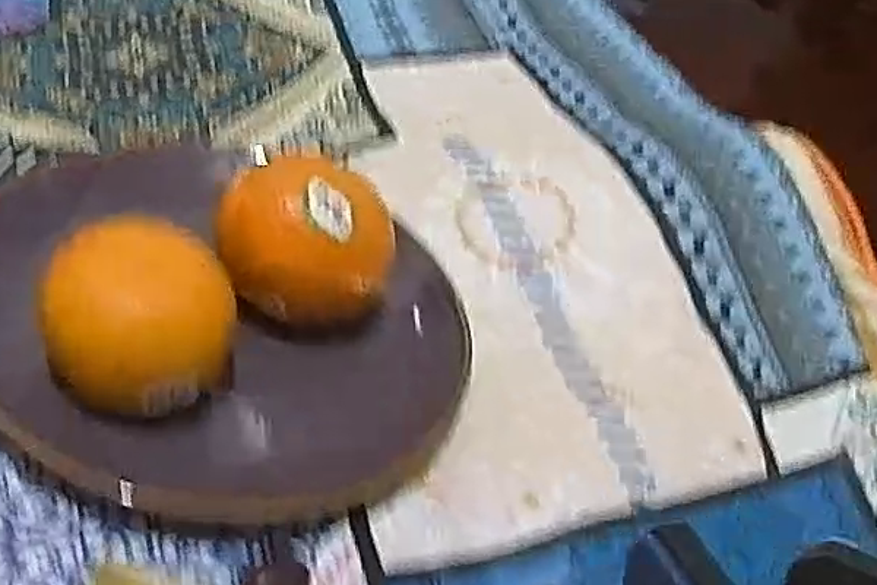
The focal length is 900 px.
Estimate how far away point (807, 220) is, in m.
0.384
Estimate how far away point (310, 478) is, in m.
0.274
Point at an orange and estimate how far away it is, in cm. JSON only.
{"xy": [304, 228], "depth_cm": 31.0}
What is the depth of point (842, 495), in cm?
31.2
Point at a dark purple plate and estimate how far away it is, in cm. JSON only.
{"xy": [320, 427], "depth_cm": 30.3}
